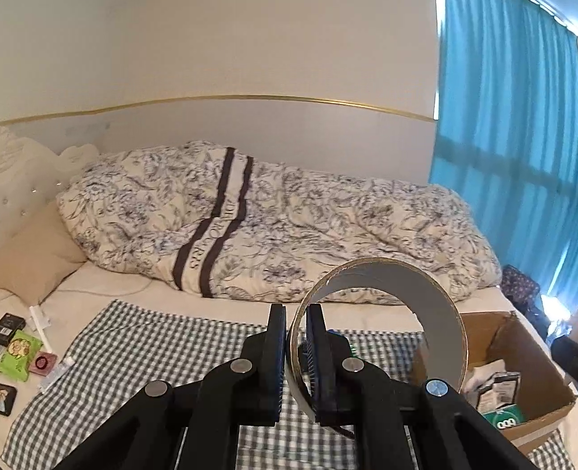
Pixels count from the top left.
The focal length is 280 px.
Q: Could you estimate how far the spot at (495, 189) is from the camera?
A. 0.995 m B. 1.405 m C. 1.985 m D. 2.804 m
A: B
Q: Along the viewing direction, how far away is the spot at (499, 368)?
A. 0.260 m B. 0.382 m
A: B
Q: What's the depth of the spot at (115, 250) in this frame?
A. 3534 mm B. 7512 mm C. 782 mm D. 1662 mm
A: C
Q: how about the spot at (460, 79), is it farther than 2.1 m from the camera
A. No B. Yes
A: A
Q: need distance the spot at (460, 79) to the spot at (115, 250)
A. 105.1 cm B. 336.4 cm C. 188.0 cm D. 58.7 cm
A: C
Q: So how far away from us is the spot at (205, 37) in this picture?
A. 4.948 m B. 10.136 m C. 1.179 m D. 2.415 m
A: C
